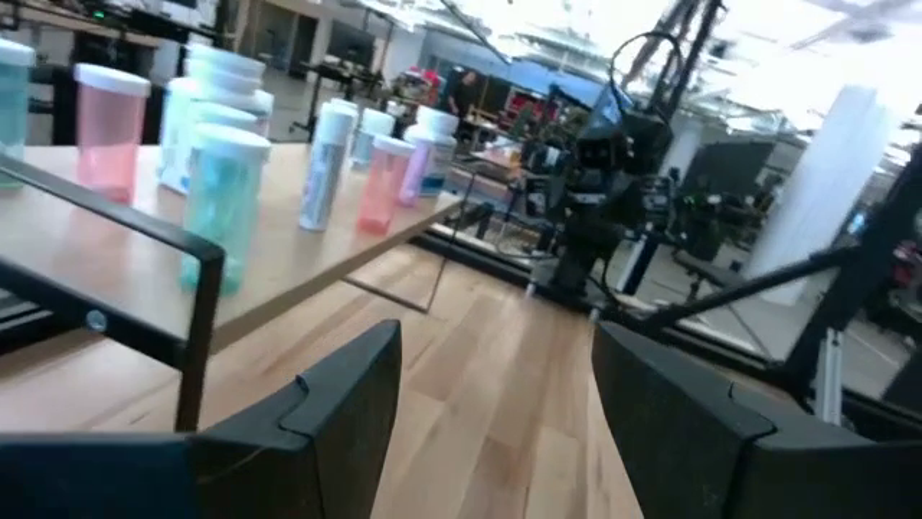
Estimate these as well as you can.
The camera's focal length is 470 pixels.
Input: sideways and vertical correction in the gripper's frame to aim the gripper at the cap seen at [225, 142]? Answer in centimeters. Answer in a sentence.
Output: The sideways and vertical offset from the gripper's axis to the cap seen at [225, 142] is 9.2 cm left and 4.0 cm up.
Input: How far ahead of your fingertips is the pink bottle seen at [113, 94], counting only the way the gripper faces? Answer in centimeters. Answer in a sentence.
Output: The forward distance from the fingertips along the tool axis to the pink bottle seen at [113, 94] is 12.4 cm.
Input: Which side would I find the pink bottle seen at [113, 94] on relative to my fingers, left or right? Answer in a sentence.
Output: Relative to the gripper, the pink bottle seen at [113, 94] is on the left.
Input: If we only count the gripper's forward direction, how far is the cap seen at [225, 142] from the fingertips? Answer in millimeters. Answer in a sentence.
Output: The forward distance from the fingertips along the tool axis to the cap seen at [225, 142] is 67 mm.
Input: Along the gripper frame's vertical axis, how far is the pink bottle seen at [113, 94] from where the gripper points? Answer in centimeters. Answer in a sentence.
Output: For the arm to point straight at the pink bottle seen at [113, 94], its up/down shift in the gripper's frame is 5.6 cm up.
